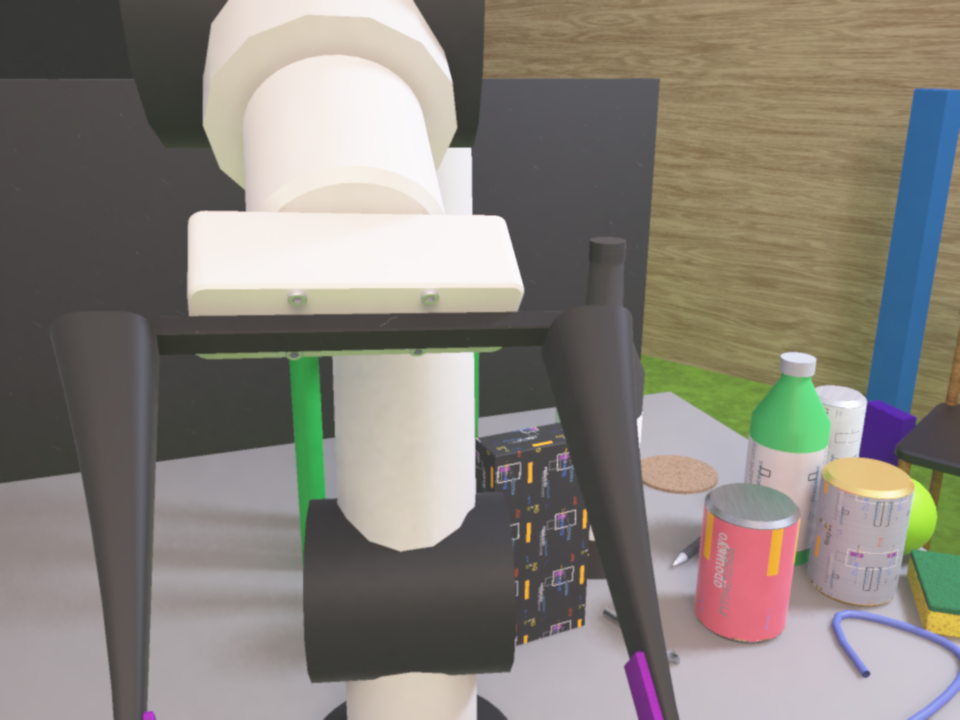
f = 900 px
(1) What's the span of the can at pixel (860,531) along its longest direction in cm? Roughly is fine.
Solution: ~13 cm
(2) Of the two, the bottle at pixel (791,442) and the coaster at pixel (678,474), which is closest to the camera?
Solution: the bottle
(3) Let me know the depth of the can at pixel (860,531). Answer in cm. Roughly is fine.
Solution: ~75 cm
